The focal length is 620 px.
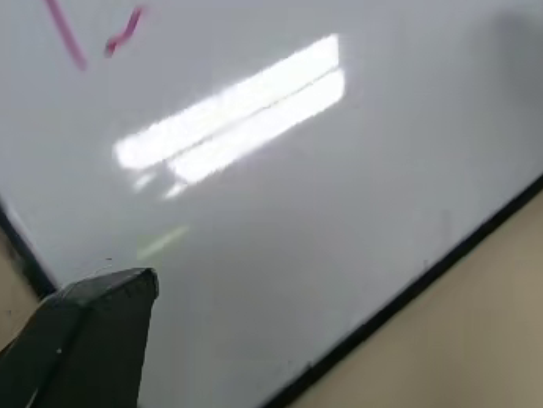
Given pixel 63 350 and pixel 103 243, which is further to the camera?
pixel 103 243

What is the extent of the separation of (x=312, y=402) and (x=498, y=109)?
11.2 centimetres

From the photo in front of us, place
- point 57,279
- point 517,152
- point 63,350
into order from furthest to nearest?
point 517,152
point 57,279
point 63,350

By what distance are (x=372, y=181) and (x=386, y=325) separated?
41 mm

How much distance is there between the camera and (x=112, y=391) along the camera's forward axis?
0.081m

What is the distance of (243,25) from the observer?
0.169 meters

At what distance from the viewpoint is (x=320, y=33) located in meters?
0.179

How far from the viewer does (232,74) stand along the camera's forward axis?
0.541 ft

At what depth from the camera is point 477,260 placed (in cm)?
19.1

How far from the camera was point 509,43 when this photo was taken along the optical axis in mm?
207

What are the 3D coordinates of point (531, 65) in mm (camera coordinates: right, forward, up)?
(89, 209, 48)

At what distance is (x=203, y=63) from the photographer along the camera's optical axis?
162 millimetres

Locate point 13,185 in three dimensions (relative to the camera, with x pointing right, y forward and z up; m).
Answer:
(-0.056, 0.139, 0.004)

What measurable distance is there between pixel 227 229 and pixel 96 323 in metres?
0.080

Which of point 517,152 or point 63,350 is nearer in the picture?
point 63,350

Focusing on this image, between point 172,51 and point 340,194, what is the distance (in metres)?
0.058

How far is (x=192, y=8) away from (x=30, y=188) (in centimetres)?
6.2

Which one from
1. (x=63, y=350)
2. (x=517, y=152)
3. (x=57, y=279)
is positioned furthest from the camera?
(x=517, y=152)

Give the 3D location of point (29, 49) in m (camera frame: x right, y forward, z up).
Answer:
(-0.054, 0.145, 0.035)

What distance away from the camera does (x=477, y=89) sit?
0.651 feet

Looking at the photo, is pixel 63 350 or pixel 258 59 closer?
pixel 63 350

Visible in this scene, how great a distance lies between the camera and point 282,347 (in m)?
0.152

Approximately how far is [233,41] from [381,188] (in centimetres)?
5.7
